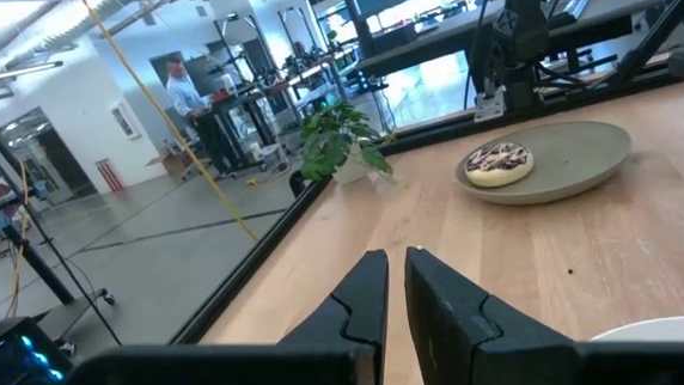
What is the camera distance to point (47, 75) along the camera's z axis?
460.5 centimetres

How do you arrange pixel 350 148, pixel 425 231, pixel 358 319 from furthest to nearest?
pixel 350 148
pixel 425 231
pixel 358 319

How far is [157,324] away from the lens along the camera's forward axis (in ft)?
7.404

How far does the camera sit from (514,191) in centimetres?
44.3

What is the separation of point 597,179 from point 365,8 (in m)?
0.960

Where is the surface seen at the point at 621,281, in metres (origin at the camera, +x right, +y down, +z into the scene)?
(0.208, 0.066, 0.279)

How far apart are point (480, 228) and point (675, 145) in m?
0.228

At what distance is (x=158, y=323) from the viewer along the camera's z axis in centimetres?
225.0

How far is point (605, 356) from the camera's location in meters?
0.033

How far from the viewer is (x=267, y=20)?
4.794 m

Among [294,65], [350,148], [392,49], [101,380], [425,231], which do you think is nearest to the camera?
[101,380]

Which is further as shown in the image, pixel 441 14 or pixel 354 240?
pixel 441 14

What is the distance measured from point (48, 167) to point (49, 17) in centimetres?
174.0

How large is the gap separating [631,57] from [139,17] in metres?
5.184

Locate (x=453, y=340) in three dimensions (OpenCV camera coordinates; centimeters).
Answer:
(2.0, 2.6, 6.7)

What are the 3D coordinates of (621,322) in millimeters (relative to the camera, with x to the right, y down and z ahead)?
(186, 87, 249)

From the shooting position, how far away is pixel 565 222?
363 millimetres

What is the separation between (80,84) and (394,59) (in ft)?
16.294

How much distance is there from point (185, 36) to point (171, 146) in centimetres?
141.8

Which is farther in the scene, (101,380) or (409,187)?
(409,187)

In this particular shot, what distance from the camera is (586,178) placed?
37.9 centimetres

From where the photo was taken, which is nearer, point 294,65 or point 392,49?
point 392,49

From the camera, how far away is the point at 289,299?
0.443 metres
